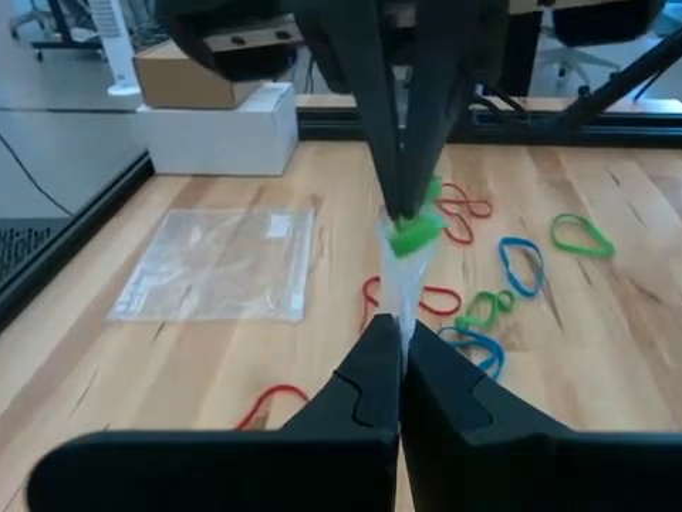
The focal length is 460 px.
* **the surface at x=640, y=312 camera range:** 0.348 m.
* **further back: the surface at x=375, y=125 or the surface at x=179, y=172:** The surface at x=179, y=172.
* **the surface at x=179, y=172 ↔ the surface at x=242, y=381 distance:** 0.330 m.
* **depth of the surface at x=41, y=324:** 0.369 m.
